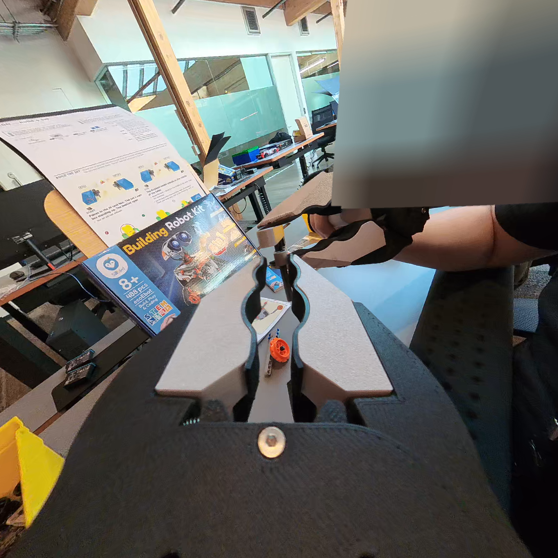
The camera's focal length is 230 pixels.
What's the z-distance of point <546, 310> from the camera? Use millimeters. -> Roughly 248 mm
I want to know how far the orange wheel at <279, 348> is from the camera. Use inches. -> Roughly 14.8 in
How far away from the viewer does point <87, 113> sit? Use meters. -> Roughly 0.576 m
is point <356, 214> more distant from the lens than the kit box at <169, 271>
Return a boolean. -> False
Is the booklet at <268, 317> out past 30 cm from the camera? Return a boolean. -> True
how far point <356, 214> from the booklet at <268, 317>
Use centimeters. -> Roughly 31.2 cm
